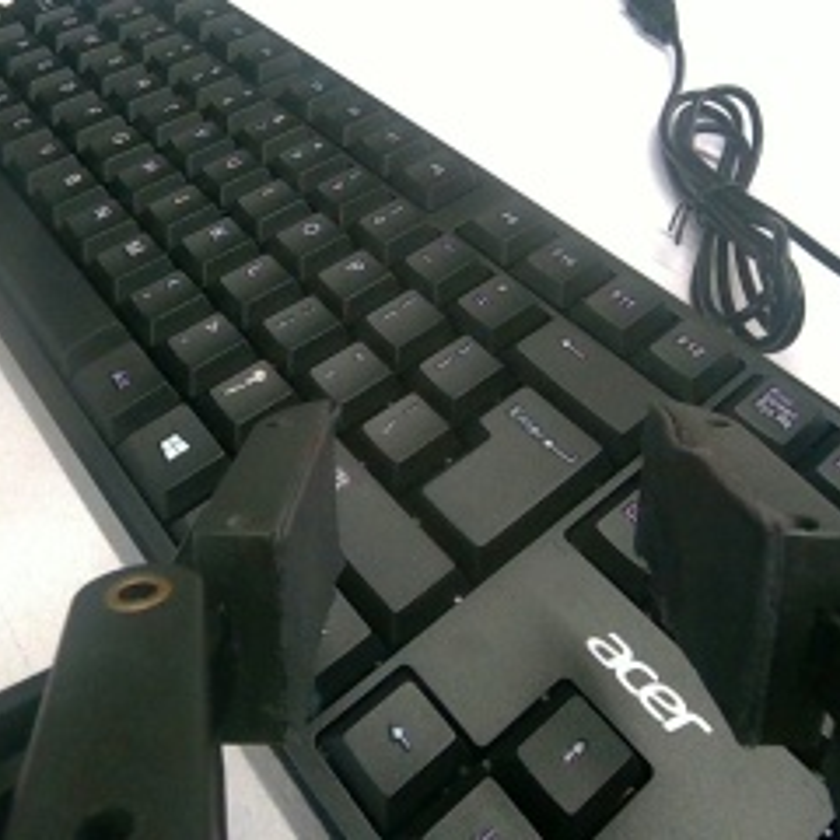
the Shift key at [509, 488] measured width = 2.0 centimetres.
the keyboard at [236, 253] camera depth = 18.6 centimetres.
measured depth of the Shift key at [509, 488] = 14.2 centimetres.
